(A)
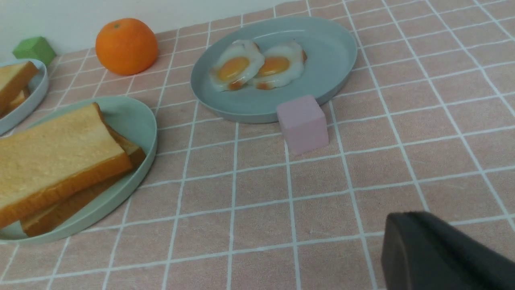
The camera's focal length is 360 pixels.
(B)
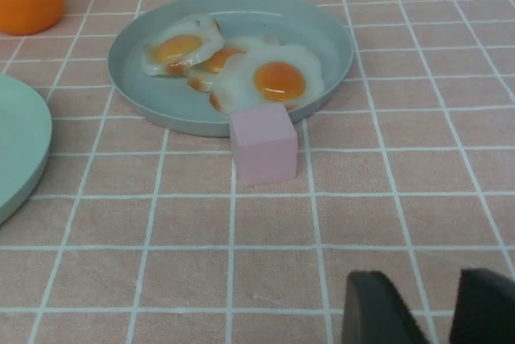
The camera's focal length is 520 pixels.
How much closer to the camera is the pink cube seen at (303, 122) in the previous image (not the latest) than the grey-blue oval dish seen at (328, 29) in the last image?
12.6 centimeters
